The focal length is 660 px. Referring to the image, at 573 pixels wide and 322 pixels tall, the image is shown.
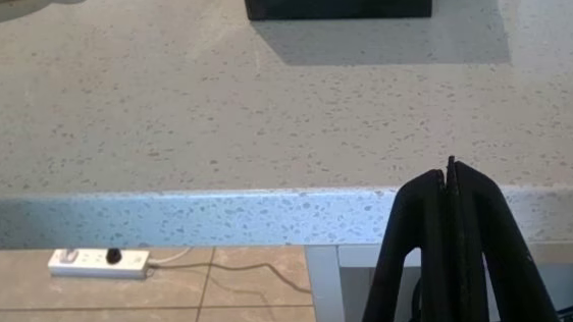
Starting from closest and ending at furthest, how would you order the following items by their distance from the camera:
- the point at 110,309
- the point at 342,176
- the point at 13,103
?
the point at 342,176 < the point at 13,103 < the point at 110,309

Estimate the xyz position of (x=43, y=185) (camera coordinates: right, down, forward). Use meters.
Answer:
(-0.119, 0.013, 0.353)

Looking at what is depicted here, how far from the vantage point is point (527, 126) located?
13.34 inches

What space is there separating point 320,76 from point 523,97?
0.118 metres

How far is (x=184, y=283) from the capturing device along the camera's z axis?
1.273 metres

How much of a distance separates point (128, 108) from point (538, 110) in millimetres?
229

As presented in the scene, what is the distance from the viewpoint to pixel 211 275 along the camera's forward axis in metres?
1.300

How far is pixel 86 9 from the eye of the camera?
485 mm

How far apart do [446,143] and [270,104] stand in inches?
4.05

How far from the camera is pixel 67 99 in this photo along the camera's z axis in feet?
1.336

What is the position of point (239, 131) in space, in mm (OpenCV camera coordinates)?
(-23, -15, 366)

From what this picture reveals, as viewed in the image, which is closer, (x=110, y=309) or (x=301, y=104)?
(x=301, y=104)

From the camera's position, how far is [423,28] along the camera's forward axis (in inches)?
16.55

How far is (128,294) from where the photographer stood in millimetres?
1246

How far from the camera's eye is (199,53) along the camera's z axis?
42.6cm

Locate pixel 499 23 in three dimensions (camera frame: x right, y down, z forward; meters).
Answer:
(0.137, -0.088, 0.414)

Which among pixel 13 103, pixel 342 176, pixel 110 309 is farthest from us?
pixel 110 309

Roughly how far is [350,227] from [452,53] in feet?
0.444

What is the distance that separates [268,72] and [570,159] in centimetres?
18.2

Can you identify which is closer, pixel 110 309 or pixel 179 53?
pixel 179 53

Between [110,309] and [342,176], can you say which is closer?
[342,176]

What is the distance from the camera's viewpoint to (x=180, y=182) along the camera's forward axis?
1.124 feet

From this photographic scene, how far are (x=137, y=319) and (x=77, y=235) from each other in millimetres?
886
